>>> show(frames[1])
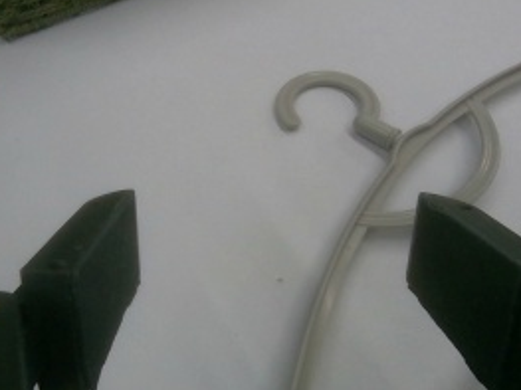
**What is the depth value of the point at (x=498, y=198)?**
24.6 centimetres.

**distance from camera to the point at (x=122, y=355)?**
19.2 centimetres.

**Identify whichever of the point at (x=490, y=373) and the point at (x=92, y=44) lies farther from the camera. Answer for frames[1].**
The point at (x=92, y=44).

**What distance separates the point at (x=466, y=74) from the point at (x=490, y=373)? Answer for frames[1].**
27.2 centimetres.

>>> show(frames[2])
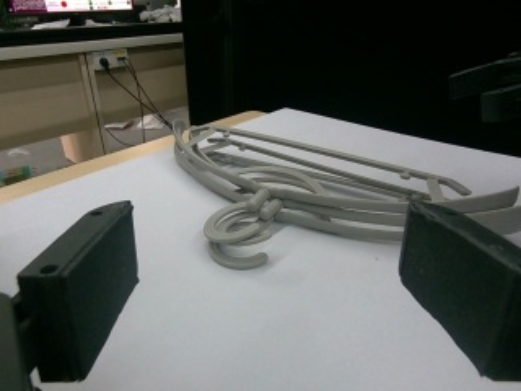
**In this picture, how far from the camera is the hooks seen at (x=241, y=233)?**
32.1 centimetres.

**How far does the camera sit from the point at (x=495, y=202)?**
32.9 centimetres.

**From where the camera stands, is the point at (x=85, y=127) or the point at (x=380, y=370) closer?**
The point at (x=380, y=370).

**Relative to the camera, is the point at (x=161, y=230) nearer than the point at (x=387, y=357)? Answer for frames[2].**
No.

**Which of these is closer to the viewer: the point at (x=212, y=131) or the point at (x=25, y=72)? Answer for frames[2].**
The point at (x=212, y=131).

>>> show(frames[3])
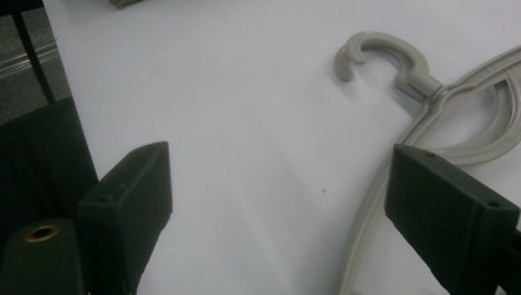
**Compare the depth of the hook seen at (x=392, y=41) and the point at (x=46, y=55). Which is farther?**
The point at (x=46, y=55).

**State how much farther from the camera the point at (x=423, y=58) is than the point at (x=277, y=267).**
6.3 centimetres.

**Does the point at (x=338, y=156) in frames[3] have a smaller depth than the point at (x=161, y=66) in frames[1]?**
Yes.

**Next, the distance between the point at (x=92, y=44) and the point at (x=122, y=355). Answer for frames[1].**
22.8 centimetres.

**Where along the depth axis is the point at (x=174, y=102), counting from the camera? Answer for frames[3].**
25.7 centimetres.

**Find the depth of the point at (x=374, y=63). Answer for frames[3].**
27.4 centimetres.

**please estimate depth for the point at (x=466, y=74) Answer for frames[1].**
30.3 centimetres.

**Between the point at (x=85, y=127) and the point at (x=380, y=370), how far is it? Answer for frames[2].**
171.7 centimetres.

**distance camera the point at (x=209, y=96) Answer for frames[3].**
26.0 centimetres.

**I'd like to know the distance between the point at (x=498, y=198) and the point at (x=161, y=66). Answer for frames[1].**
22.9 centimetres.

